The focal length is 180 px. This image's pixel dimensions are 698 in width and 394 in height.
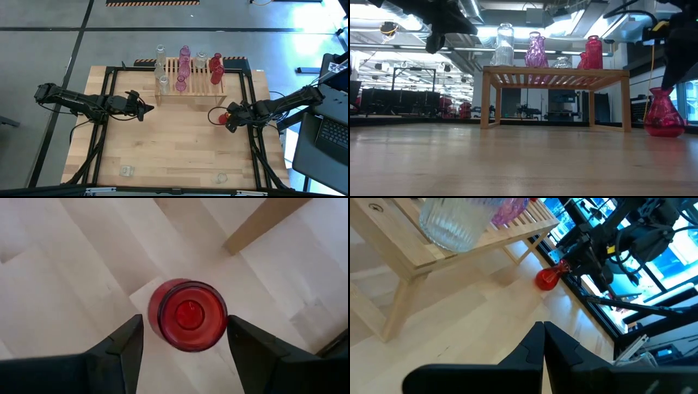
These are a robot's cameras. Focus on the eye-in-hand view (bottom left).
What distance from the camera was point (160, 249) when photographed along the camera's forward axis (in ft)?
0.694

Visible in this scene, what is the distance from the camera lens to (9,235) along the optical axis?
204 mm

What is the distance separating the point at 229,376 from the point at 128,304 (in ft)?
0.478

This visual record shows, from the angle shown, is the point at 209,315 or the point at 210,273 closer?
the point at 209,315

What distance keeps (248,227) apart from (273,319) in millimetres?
117

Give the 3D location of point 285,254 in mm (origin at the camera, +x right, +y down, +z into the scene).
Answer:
(140, -52, 218)

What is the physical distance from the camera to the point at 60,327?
203 millimetres

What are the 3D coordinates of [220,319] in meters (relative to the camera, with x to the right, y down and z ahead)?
(0.028, 0.014, 0.104)

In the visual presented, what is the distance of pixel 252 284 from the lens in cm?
21.4

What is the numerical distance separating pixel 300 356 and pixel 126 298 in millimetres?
179

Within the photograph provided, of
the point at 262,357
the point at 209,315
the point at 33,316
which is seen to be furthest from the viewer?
the point at 33,316

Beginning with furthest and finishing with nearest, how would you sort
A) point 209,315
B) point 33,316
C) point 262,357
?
point 33,316
point 209,315
point 262,357

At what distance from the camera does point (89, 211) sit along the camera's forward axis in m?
0.210

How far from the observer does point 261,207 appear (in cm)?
13.6

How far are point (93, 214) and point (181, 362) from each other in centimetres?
20.5

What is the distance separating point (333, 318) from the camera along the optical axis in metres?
0.215

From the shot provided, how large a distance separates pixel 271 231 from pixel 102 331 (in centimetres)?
23.8

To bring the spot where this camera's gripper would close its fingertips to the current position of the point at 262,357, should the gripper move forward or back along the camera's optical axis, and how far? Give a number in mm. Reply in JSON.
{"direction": "back", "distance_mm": 43}

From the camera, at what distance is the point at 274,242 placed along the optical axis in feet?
0.713

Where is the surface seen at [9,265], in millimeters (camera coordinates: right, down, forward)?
(-190, -35, 203)

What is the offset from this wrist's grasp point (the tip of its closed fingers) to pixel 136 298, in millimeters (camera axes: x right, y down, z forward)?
(-53, -16, 98)

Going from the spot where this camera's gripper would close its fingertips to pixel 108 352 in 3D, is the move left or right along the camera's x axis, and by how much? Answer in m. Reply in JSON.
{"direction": "left", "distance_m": 0.035}

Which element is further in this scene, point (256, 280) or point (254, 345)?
point (256, 280)

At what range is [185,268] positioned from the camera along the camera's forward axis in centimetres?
21.2

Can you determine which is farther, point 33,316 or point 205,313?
point 33,316

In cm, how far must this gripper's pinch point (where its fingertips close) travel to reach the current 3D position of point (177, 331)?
1.0

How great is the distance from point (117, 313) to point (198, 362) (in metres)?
0.111
